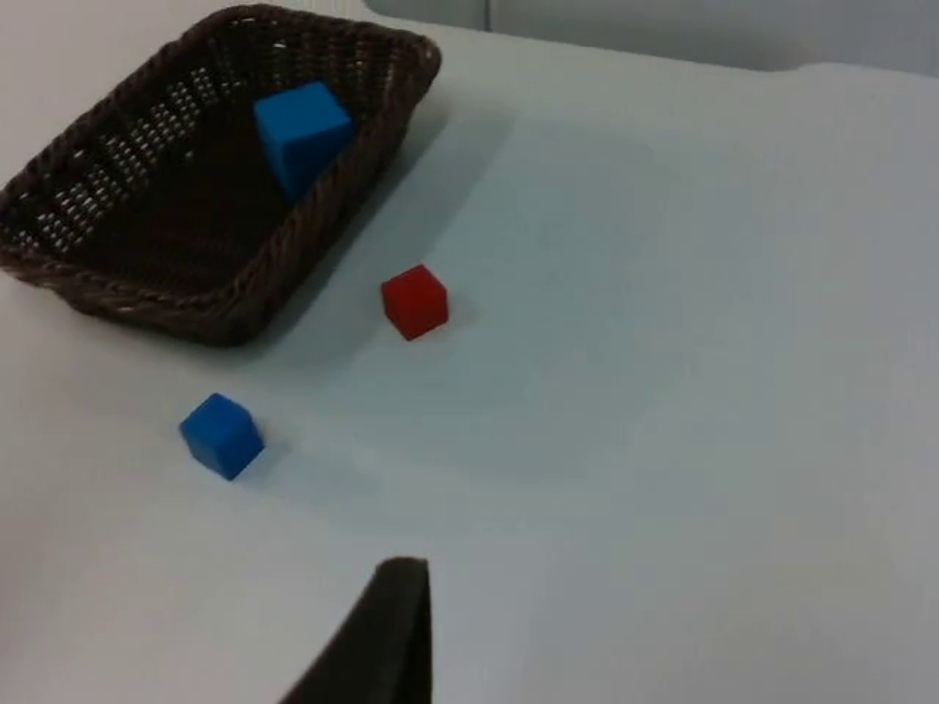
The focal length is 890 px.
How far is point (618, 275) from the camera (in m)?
0.561
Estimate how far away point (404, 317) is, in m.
0.521
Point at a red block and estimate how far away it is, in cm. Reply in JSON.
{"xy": [414, 301], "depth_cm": 51.8}
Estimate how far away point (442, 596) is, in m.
0.424
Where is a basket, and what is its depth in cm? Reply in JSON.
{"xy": [148, 294], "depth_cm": 48.1}
